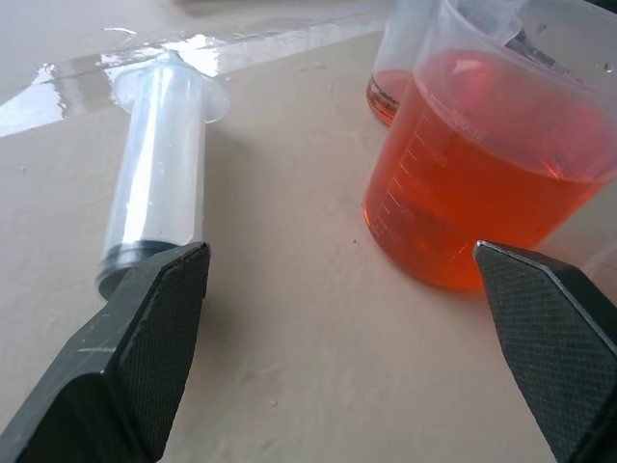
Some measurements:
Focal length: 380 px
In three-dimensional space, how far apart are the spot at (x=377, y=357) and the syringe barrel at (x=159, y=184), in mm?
100 millimetres
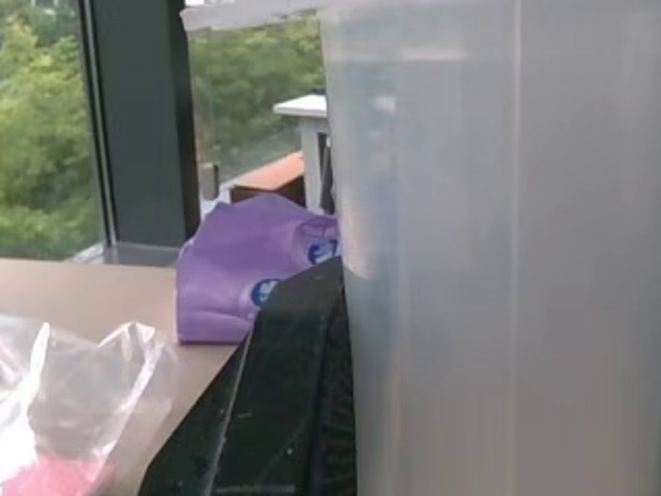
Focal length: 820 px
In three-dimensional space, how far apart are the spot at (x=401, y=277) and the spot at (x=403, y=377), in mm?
10 millimetres
